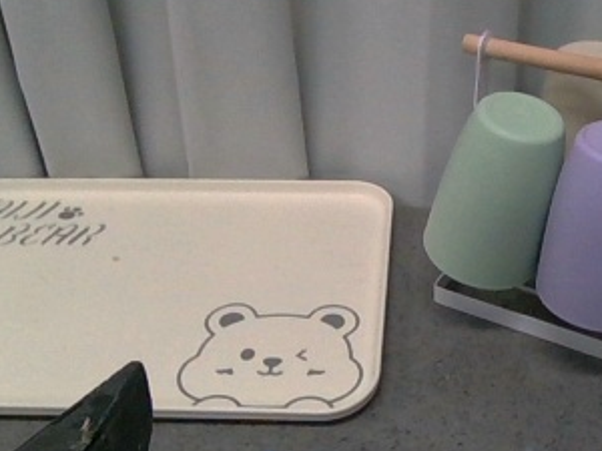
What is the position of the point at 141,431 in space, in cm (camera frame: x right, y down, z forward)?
(-1.9, 2.5, 10.0)

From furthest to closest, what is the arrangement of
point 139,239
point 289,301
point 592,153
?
point 139,239
point 289,301
point 592,153

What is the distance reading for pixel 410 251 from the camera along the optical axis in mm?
630

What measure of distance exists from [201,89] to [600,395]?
0.38 meters

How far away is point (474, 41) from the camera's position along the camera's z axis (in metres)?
0.52

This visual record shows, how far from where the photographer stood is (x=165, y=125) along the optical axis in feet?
2.31

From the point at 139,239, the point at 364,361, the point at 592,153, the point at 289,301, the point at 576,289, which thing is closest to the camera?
the point at 592,153

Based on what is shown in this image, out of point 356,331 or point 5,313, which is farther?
point 5,313

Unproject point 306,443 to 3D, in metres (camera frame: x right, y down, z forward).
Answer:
(0.004, 0.126, 0.468)

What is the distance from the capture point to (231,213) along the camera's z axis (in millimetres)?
686

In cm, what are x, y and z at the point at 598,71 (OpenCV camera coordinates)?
(18.7, -9.7, 48.1)

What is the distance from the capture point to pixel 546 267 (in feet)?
1.50

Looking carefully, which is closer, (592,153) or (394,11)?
(592,153)

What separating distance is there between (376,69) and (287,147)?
0.360ft

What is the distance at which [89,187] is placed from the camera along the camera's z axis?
72.6cm

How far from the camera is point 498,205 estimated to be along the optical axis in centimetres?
45.8

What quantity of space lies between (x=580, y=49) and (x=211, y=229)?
12.68 inches

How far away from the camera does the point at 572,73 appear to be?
1.619ft

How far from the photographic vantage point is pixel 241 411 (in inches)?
19.07

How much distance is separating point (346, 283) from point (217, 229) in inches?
5.18

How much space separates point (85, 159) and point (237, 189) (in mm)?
134

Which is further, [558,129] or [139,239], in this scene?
[139,239]

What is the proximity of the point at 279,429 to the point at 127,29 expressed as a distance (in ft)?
1.18
